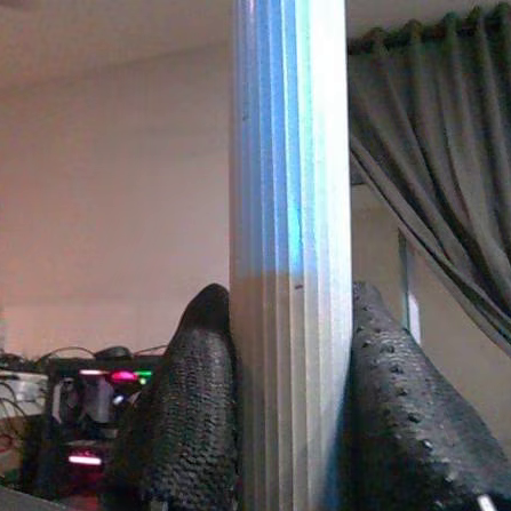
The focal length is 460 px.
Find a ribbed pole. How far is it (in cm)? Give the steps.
Position in the image: (292, 240)
Endpoints: (231, 274), (350, 274)
Size in pixels = 350 - 231 = 119 px
Real size ≈ 2.0 cm
Distance from the camera = focal length × real size / size in pixels = 460 × 2.0 / 119 = 7.7 cm
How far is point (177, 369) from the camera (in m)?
0.068
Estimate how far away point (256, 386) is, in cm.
7.2
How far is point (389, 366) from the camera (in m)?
0.067
